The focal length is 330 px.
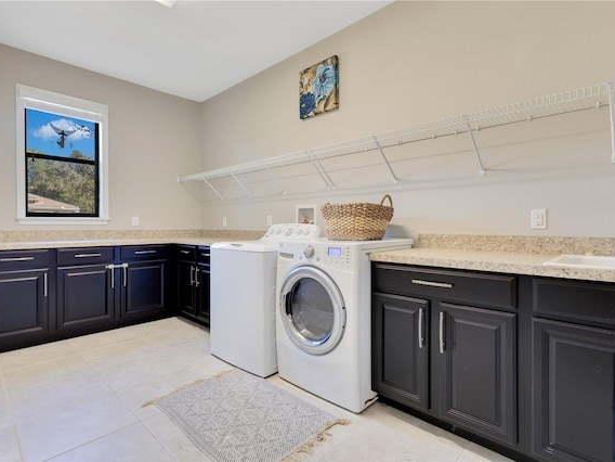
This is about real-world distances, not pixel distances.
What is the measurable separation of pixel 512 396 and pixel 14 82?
14.6 feet

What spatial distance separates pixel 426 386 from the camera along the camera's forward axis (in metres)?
1.66

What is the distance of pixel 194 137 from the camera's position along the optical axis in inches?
173

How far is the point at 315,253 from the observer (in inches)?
77.6

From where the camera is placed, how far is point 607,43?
158 centimetres

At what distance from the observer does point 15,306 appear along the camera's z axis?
2.76 m

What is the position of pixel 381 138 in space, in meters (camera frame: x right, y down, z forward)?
(0.54, -0.67, 2.37)

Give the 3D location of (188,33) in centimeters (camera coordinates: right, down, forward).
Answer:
(-99, -165, 278)

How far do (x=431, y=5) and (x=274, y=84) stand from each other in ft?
5.37

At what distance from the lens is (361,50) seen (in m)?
2.57

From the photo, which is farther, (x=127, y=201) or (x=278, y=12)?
(x=127, y=201)

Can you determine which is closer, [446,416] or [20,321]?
[446,416]

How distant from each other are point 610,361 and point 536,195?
3.05ft

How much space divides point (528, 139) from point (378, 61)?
123cm

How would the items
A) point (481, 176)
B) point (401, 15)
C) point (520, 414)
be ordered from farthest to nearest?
1. point (401, 15)
2. point (481, 176)
3. point (520, 414)

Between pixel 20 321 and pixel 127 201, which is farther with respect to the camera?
pixel 127 201

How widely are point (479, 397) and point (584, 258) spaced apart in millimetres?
836

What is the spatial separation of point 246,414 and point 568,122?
2.32 meters

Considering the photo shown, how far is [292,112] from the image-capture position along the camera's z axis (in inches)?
124

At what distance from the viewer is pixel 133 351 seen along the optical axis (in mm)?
2711

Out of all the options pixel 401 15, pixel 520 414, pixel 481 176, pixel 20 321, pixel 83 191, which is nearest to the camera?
pixel 520 414

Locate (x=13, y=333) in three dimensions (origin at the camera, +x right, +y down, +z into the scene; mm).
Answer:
(-2388, 832, 2756)

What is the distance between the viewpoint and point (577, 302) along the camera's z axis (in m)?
1.22
